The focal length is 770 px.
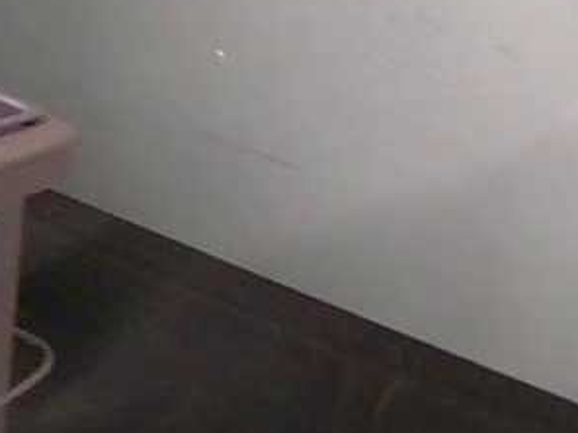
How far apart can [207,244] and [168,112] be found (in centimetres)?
15.3

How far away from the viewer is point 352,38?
28.56 inches

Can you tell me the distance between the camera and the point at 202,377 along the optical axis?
0.395 meters

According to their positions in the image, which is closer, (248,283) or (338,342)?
(338,342)

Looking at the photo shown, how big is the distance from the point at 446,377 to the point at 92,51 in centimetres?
56.9

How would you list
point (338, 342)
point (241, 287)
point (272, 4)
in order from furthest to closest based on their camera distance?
point (272, 4) → point (241, 287) → point (338, 342)

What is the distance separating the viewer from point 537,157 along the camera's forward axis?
2.292 feet

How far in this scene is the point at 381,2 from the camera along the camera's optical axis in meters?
0.704

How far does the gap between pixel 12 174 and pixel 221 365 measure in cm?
23.1

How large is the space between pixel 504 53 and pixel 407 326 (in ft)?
0.988

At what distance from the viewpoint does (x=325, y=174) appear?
78.4 centimetres

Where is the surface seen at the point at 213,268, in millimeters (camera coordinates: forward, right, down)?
(489, -46, 32)

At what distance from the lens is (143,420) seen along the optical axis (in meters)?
0.361

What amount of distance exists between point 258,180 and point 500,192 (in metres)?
0.251

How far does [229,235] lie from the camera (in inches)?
33.56

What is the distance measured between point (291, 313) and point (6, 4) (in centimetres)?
58.1

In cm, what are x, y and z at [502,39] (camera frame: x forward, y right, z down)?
(67.5, 19.2, -15.8)

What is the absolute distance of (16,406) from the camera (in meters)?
0.353

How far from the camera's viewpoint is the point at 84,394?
368 millimetres

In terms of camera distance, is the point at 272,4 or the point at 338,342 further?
the point at 272,4

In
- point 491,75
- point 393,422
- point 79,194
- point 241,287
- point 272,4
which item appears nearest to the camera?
point 393,422

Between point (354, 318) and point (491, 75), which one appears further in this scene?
point (491, 75)

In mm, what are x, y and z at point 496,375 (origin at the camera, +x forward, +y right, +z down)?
(445, 122, 93)
